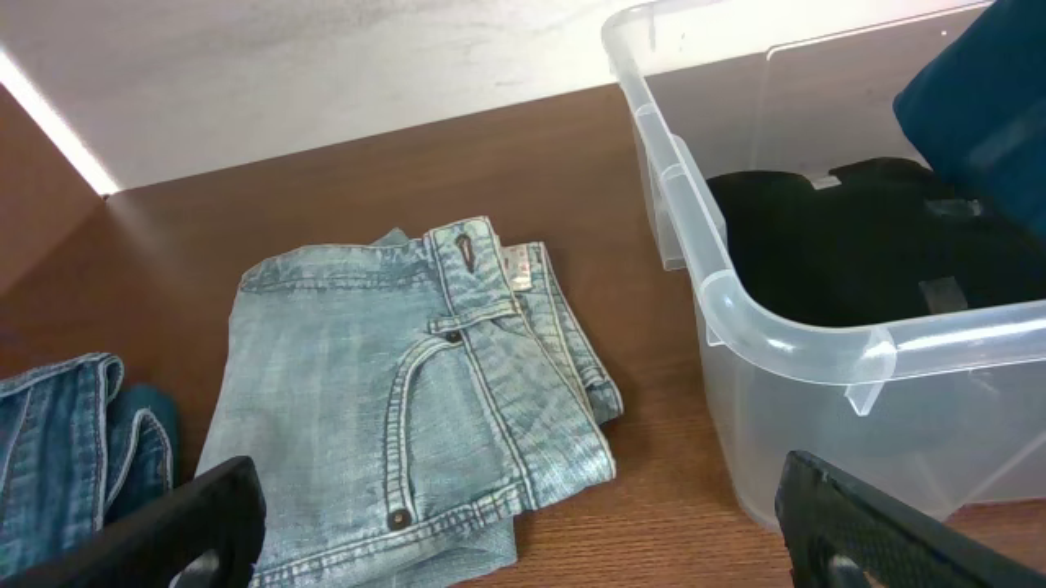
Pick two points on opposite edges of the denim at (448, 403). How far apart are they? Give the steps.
Real size ≈ 20.0 cm
Edges: (205, 444), (598, 378)
Size in pixels = sqrt((598 - 205)^2 + (444 - 378)^2) = 399 px
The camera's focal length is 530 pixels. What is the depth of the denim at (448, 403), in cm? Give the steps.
Distance = focal length * real size / size in pixels = 530 * 20.0 / 399 = 26.6 cm
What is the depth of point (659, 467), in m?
0.25
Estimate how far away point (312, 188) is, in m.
0.55
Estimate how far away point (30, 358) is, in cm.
42.8
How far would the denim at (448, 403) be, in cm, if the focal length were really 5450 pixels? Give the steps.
Distance = focal length * real size / size in pixels = 5450 * 20.0 / 399 = 273.2 cm
